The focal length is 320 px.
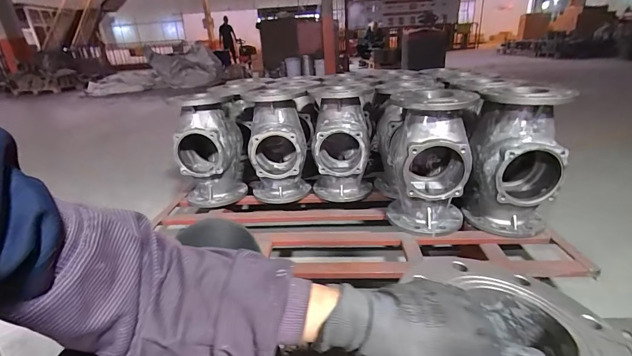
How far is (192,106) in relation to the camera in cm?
107.7

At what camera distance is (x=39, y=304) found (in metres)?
0.20

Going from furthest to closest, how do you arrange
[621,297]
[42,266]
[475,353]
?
1. [621,297]
2. [475,353]
3. [42,266]

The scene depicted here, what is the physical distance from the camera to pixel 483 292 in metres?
0.36

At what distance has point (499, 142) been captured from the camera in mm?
830

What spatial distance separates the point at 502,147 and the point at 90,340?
0.86 m

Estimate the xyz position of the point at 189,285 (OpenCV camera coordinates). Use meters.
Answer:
(-0.097, 0.083, 0.250)

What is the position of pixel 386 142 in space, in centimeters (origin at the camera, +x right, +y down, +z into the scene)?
(23.4, -11.8, 107.7)

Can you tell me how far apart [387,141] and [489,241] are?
1.379ft

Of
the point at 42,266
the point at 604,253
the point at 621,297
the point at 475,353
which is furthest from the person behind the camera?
the point at 604,253

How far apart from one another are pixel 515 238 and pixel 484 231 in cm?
7.5

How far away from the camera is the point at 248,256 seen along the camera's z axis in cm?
28.7

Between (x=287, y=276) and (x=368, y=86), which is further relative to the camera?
(x=368, y=86)

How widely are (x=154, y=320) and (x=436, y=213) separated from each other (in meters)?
0.83

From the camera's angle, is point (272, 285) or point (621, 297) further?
point (621, 297)

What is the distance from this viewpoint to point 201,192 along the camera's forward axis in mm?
1201

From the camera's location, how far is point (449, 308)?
0.881 feet

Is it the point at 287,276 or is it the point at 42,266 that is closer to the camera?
the point at 42,266

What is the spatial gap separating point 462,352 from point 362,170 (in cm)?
88.3

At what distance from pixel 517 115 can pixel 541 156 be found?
6.65 inches

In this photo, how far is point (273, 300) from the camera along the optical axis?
0.815 feet

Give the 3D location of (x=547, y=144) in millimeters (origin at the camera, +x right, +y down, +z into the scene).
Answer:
(546, -79, 766)

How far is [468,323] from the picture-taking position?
262 millimetres
